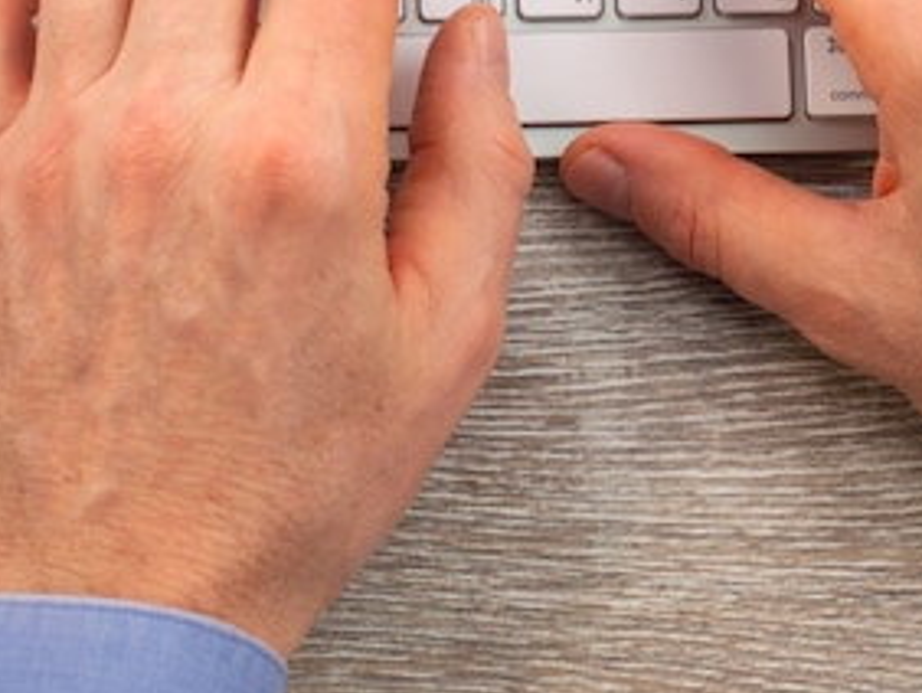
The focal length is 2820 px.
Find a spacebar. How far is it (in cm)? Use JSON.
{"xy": [629, 76], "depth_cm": 54.6}
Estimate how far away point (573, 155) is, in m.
0.54
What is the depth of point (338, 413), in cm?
49.5
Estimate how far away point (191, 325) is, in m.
0.49
